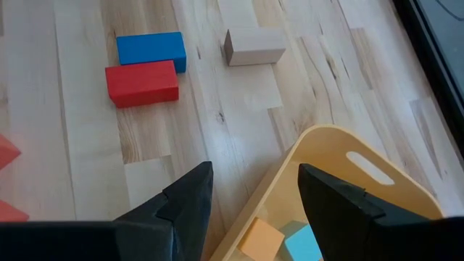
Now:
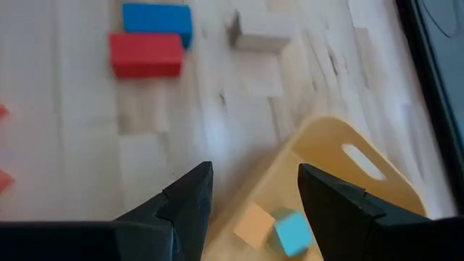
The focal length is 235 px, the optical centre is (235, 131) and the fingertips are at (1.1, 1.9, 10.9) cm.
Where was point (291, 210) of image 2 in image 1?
[301, 224]
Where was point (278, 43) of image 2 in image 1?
[273, 55]
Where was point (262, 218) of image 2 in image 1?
[270, 234]
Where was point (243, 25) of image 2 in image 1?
[234, 43]
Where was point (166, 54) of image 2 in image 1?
[162, 81]
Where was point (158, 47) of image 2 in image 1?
[153, 75]
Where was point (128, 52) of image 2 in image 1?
[126, 84]
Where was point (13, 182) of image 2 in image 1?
[28, 217]
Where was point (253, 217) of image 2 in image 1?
[260, 233]
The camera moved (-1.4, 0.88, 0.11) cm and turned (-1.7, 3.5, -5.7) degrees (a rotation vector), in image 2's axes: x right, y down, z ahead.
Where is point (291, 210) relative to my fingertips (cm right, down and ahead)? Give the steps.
Match in image 1: (301, 224)
Lens distortion: small
With the camera's turn undone = (301, 224) rotated by (1.7, -3.5, 5.7) degrees = (276, 220)
Shift in x = 276 − 291 = -15 px
Pixels from centre = 276 − 235 = 41 px
Depth = (focal length × move right − pixels from centre × move ahead) / shift = (235 × (-1.4) − 41 × 0.11) / (-15) = (-329 − 4.51) / (-15) = -333.51 / (-15) = 22.2 cm
Right of the camera = (x − centre x) × depth / focal length = (291 − 235) × 22.2 / 235 = 5.3 cm
Down from the camera = (y − centre y) × depth / focal length = (210 − 131) × 22.2 / 235 = 7.5 cm
From the fingertips = (right, down, depth) − fingertips = (5.3, 7.5, 22.2) − (1.1, 1.9, 10.9) = (4.2, 5.6, 11.3) cm
Would closing now pinch that exact spot? no
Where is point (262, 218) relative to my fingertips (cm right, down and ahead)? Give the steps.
Match in image 1: (270, 234)
Lens distortion: small
With the camera's turn undone = (270, 234) rotated by (1.7, -3.5, 5.7) degrees = (245, 227)
Shift in x = 245 − 262 = -17 px
Pixels from centre = 245 − 235 = 10 px
Depth = (focal length × move right − pixels from centre × move ahead) / shift = (235 × (-1.4) − 10 × 0.11) / (-17) = (-329 − 1.1) / (-17) = -330.1 / (-17) = 19.4 cm
Right of the camera = (x − centre x) × depth / focal length = (262 − 235) × 19.4 / 235 = 2.2 cm
Down from the camera = (y − centre y) × depth / focal length = (218 − 131) × 19.4 / 235 = 7.2 cm
From the fingertips = (right, down, depth) − fingertips = (2.2, 7.2, 19.4) − (1.1, 1.9, 10.9) = (1.1, 5.3, 8.5) cm
Would closing now pinch that exact spot? no
